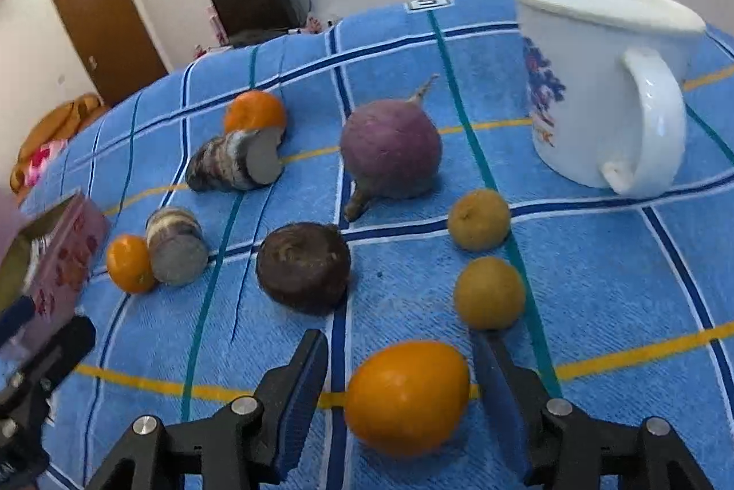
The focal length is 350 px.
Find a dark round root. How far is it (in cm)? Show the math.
Position in the image: (303, 259)
Opposite edges: (296, 310), (310, 222)
Apparent span = √((310 − 296)² + (310 − 222)²) = 89 px
True span ≈ 3.7 cm
Depth = focal length × true span ÷ apparent span = 350 × 3.7 ÷ 89 = 14.6 cm
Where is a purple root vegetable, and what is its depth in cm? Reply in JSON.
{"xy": [389, 142], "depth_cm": 15.0}
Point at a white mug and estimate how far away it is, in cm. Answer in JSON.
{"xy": [609, 47], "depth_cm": 10.0}
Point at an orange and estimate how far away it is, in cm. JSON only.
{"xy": [409, 394], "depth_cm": 9.1}
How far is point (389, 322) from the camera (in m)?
0.140
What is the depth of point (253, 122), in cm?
21.9
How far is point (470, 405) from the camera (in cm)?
10.9
